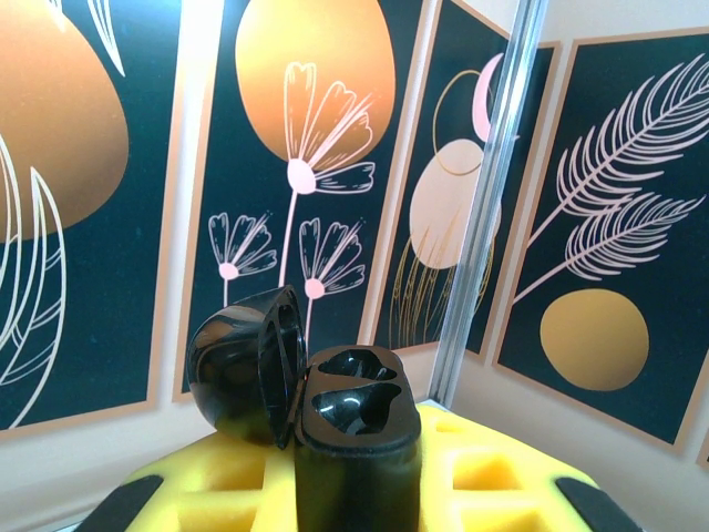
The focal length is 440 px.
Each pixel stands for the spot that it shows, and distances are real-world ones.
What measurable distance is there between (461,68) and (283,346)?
2.583 feet

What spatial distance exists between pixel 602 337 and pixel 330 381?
0.798m

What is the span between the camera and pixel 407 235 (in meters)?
0.779

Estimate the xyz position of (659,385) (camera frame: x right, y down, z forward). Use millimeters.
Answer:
(486, 184, 686)

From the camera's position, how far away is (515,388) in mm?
860

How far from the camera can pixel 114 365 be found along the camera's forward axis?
49.8cm

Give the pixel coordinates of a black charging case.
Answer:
[357,428]

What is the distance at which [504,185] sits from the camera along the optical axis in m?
0.873

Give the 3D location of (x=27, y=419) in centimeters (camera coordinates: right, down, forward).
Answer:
(-34.0, 15.8, 45.4)

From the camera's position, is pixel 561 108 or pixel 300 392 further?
pixel 561 108

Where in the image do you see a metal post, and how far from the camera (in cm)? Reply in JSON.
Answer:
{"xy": [487, 200], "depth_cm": 87.8}

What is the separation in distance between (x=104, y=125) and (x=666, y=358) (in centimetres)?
82.8

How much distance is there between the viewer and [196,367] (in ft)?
0.236

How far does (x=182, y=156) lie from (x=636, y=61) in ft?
2.344

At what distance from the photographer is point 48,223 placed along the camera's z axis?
41.9cm

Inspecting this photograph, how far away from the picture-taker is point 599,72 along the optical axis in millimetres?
740

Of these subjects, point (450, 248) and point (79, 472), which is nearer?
point (79, 472)

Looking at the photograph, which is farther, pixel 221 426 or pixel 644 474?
pixel 644 474

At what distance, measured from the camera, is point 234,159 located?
527 mm
